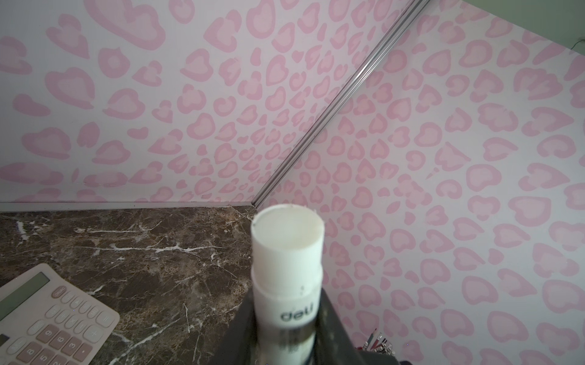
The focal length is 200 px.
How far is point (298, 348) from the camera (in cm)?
6.4
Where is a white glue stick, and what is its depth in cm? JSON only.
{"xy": [291, 304], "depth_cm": 6.4}
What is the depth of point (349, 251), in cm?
72.3
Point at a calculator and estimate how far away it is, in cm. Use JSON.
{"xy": [58, 325], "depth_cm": 29.2}
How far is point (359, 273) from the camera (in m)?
0.701
